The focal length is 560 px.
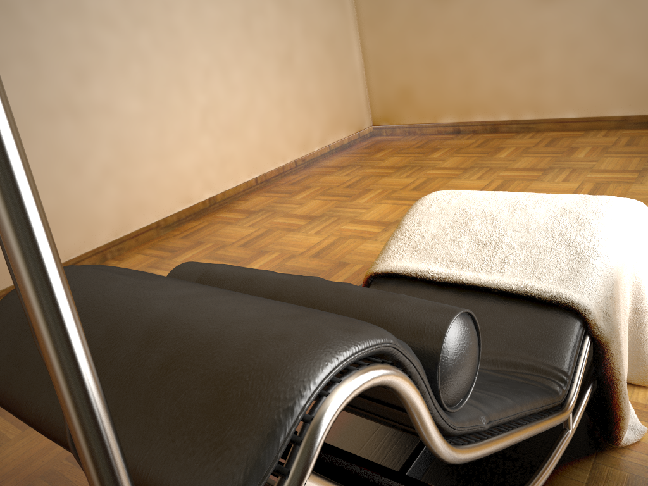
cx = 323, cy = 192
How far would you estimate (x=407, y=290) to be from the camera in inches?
58.1

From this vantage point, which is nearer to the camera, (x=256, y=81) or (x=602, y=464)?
(x=602, y=464)

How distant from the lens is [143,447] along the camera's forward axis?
0.49 metres

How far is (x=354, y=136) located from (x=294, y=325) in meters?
4.70

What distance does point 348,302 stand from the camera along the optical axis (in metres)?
0.78

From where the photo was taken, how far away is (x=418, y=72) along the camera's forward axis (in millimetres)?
4955

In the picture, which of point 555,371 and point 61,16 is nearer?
point 555,371

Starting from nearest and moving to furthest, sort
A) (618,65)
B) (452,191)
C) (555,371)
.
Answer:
(555,371) < (452,191) < (618,65)

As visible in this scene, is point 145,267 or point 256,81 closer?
point 145,267

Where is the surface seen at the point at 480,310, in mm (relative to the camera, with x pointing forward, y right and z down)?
(1333, 373, 281)

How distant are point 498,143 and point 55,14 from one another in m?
3.14

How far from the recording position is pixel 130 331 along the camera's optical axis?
609 millimetres

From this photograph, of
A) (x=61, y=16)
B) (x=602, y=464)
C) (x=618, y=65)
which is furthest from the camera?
(x=618, y=65)

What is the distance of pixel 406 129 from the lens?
5.21 metres

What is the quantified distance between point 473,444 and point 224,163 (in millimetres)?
3392

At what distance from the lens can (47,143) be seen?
2.97 m

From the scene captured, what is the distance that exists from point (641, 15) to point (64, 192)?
3868mm

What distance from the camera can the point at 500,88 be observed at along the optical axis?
180 inches

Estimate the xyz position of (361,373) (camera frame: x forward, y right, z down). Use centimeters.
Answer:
(51, 3, 17)

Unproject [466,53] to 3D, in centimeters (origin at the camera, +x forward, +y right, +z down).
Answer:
(464, 118, -116)

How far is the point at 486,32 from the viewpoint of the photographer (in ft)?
14.7

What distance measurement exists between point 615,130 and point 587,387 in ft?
11.2

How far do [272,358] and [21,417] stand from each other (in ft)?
1.03
